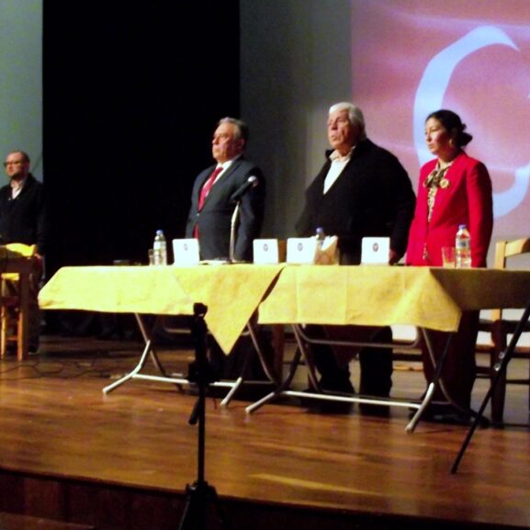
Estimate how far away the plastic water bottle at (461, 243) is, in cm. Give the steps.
Edge pixels: (461, 223), (463, 268)
Real size ≈ 17.0 cm
Size in pixels = √((463 - 461)² + (268 - 223)²) = 45 px
Focal length ≈ 1100 px
Distance from the camera = focal length × real size / size in pixels = 1100 × 17.0 / 45 = 415.6 cm
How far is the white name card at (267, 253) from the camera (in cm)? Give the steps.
Edge pixels: (252, 252), (282, 252)
Real size ≈ 12.2 cm
Size in pixels = 282 - 252 = 30 px
Distance from the camera = focal length × real size / size in pixels = 1100 × 12.2 / 30 = 447.3 cm
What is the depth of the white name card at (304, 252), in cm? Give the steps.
Edge pixels: (286, 247), (318, 247)
Real size ≈ 12.8 cm
Size in pixels = 318 - 286 = 32 px
Distance from the camera = focal length × real size / size in pixels = 1100 × 12.8 / 32 = 440.0 cm
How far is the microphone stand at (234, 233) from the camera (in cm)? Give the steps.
Edge pixels: (237, 204), (235, 263)
Real size ≈ 26.5 cm
Size in pixels = √((237 - 235)² + (263 - 204)²) = 59 px
Distance from the camera = focal length × real size / size in pixels = 1100 × 26.5 / 59 = 494.1 cm
